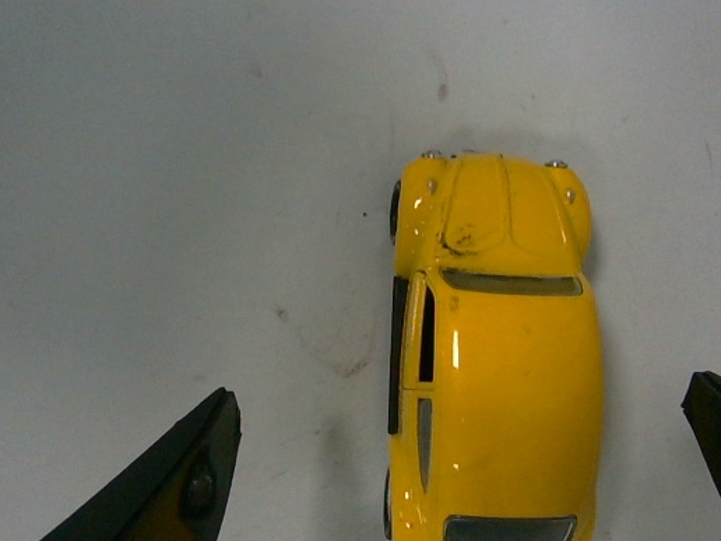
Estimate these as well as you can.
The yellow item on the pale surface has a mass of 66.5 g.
Question: Looking at this photo, would you say the spot at pixel (172, 214) is nearer to the camera than the spot at pixel (197, 473)?
Answer: no

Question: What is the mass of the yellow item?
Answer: The yellow item has a mass of 66.5 g.

Question: Which sits further from the lens, the spot at pixel (640, 178) or the yellow beetle toy @ (499, 375)?
Answer: the spot at pixel (640, 178)

Question: What's the distance from my viewpoint to the spot at pixel (225, 99)? Measure in inches. A rough figure will do. Don't use digits.
Answer: six inches

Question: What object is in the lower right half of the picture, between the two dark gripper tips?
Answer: A yellow toy car

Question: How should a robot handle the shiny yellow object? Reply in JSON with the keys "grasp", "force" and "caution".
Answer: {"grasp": "pinch it across its narrow sides", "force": "gentle but firm", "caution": "avoid scratching the glossy paint, and keep it from rolling away"}

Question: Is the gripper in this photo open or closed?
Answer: Open

Question: Going by depth from the camera, is the spot at pixel (637, 375) the nearer one relative to the spot at pixel (505, 519)?
Answer: no

